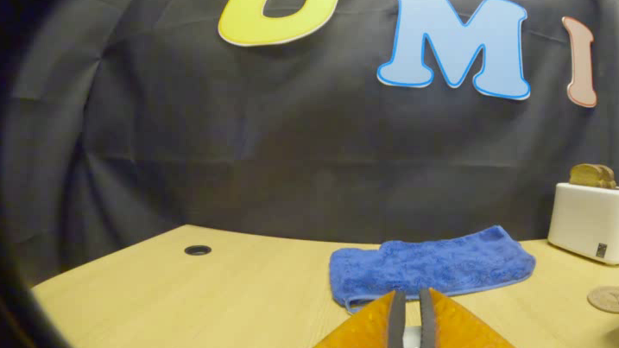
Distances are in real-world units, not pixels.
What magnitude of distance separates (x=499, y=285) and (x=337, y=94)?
0.502 metres

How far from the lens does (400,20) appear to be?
1.674 ft

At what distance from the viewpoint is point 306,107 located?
0.569 meters

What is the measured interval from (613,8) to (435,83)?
857mm

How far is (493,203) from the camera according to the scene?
0.518m

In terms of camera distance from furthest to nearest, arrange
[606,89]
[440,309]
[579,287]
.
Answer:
[606,89] > [579,287] > [440,309]

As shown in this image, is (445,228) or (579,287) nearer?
(579,287)

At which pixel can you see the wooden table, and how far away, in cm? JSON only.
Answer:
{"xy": [198, 304], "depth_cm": 32.7}

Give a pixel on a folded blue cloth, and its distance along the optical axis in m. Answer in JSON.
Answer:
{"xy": [428, 268], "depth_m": 0.373}

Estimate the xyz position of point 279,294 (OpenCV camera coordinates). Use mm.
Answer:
(-58, 194, 373)

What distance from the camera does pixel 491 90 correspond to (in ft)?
1.606

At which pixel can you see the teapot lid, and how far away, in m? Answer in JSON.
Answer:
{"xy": [413, 344], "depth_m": 0.082}

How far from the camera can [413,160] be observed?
54.3 centimetres

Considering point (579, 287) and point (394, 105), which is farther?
point (394, 105)

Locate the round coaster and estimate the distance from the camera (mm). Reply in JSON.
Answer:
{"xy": [610, 298], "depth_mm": 169}

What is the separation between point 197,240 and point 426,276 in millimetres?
502

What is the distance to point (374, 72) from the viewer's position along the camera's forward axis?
21.10 inches

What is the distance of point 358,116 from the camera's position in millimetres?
552

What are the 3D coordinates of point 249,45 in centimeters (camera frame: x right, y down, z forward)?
(-16.7, -32.5, 57.5)

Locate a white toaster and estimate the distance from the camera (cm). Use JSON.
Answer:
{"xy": [597, 224], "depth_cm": 29.8}

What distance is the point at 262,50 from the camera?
1.874 ft

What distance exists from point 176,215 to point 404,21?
763 millimetres
